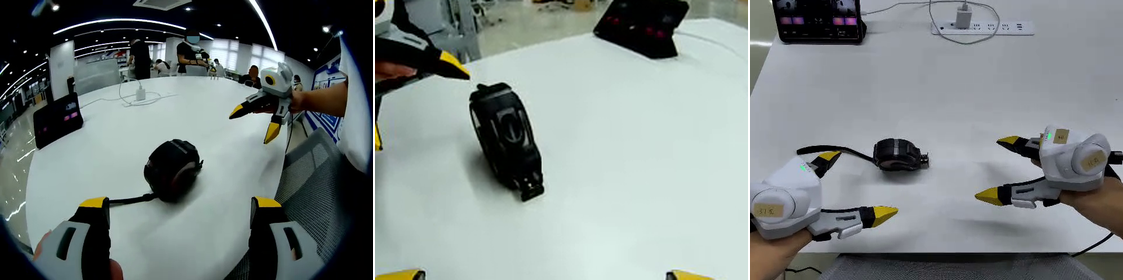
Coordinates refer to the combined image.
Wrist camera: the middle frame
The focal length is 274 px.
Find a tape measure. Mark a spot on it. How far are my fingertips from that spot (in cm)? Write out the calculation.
Where the fingertips would meet: at (553, 263), depth ≈ 12.5 cm
Tape measure: at (504, 136), depth ≈ 23.7 cm
Ahead = object depth - fingertip depth = 23.7 - 12.5 = 11.2 cm
Right of the fingertips ≈ -3.9 cm
Down from the fingertips ≈ -6.4 cm
Straight-line distance = sqrt(ahead^2 + right^2 + down^2) = sqrt(11.2^2 + (-3.9)^2 + (-6.4)^2) = 13.5 cm
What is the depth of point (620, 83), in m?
0.413
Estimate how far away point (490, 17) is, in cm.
376.7
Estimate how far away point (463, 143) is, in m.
0.319
